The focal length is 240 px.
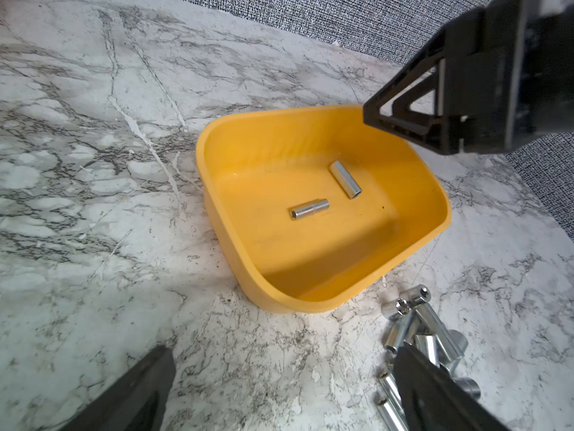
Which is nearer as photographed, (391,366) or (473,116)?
(473,116)

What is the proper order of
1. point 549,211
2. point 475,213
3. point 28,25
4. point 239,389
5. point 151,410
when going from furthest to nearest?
point 549,211, point 475,213, point 28,25, point 239,389, point 151,410

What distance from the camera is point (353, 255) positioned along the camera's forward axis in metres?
0.25

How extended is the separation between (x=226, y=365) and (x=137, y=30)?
36.1 cm

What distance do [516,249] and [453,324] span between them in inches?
8.76

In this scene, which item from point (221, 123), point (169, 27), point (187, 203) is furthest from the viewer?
point (169, 27)

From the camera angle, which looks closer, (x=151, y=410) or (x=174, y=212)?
(x=151, y=410)

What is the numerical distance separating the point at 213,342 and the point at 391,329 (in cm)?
16.1

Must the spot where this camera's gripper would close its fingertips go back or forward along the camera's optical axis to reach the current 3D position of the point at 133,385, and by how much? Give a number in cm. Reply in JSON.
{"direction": "back", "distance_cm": 2.4}

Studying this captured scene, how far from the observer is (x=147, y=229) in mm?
187

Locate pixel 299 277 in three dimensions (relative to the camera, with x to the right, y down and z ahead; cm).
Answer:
(1.1, 5.2, 21.6)

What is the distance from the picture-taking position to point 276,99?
33.1 cm

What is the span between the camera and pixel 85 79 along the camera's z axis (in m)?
0.23

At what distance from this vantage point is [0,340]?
0.423 feet

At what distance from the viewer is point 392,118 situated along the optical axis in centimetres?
17.9

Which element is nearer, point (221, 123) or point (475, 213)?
point (221, 123)

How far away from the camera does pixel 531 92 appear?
0.12 m

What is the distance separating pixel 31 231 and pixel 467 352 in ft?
1.27

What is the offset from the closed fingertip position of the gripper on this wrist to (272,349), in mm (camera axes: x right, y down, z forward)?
(-8, 43, 86)

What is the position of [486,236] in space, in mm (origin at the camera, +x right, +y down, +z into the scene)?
(293, 29, 365)

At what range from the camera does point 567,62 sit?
0.364ft

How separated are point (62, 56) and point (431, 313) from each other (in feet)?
1.39

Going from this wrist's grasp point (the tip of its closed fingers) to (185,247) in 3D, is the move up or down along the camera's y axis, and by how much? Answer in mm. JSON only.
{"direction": "up", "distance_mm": 27}

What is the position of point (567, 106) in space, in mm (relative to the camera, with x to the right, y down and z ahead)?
(129, -47, 116)

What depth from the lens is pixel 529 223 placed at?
44.0 centimetres

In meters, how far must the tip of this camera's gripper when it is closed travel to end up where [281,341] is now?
0.10

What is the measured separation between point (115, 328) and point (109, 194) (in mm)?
97
